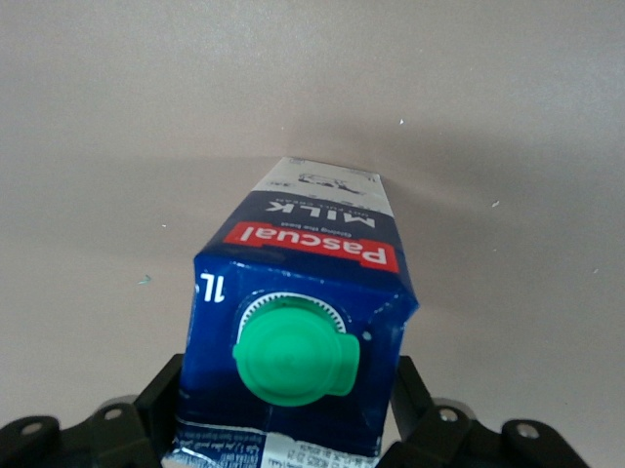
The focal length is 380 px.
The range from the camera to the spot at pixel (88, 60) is 27.2 cm.
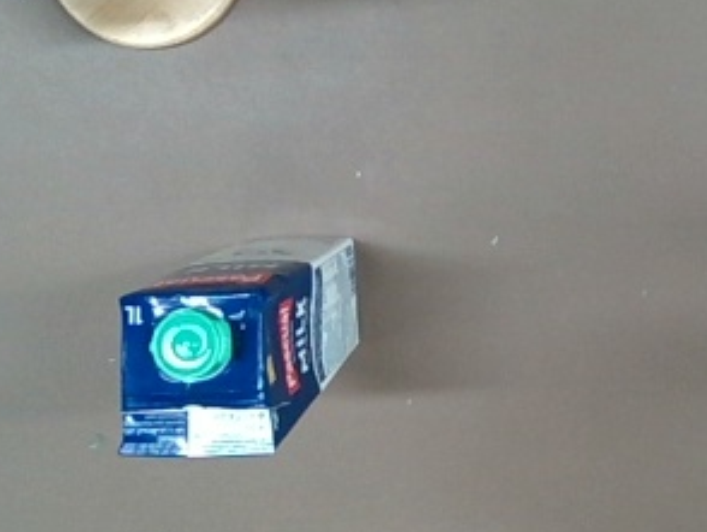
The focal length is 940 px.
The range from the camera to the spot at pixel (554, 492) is 61.5 cm.
